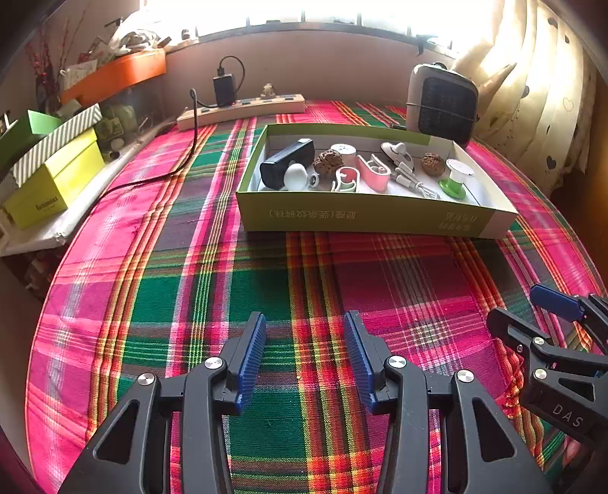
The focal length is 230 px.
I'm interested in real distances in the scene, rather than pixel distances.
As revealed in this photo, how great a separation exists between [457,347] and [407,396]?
8.2 cm

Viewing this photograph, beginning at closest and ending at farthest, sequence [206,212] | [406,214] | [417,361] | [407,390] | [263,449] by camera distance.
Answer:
[407,390], [263,449], [417,361], [406,214], [206,212]

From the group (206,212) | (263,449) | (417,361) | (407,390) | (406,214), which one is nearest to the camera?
(407,390)

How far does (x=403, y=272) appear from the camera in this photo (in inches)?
5.85

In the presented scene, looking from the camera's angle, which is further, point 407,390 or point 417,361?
point 417,361

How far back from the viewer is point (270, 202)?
5.87 inches

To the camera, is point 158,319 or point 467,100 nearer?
point 158,319

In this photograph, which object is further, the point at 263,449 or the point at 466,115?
the point at 466,115

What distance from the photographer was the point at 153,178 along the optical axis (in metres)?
0.23

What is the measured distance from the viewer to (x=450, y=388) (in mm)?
62

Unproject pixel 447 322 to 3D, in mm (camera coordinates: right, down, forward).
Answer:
(90, 40, 124)

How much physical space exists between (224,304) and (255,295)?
2.0 cm

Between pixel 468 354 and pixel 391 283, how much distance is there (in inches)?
2.77

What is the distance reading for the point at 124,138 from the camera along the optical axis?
368 mm

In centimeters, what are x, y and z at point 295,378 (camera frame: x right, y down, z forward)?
(-0.4, 6.1, 10.8)

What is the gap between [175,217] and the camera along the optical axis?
7.42 inches

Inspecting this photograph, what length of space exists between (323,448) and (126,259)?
0.20 m

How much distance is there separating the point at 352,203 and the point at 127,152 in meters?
0.47

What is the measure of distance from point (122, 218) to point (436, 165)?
0.35 meters

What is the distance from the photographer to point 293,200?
0.483ft

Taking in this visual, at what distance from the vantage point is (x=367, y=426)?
3.54 inches

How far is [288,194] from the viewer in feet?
0.47

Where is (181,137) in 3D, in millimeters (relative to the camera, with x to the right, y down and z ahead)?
(-219, -217, 338)
